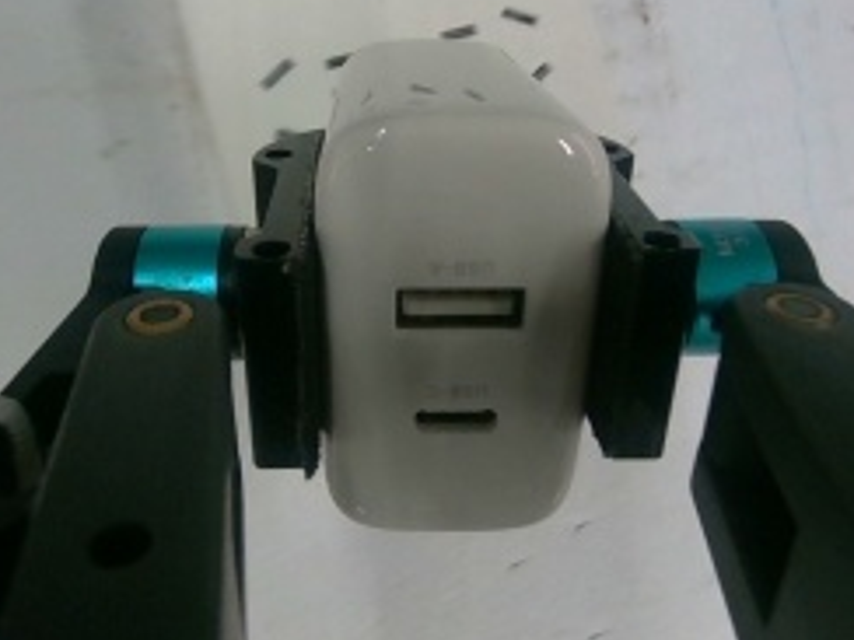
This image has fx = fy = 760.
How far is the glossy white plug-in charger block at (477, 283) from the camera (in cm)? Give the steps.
Real span ≈ 3.1 cm
Edges: (327, 283), (596, 283)
Apparent span = 596 - 327 = 269 px
Distance from the camera = focal length · real span / apparent span = 760 · 3.1 / 269 = 8.8 cm
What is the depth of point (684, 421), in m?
0.198
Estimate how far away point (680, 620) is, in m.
0.196
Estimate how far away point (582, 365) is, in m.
0.093
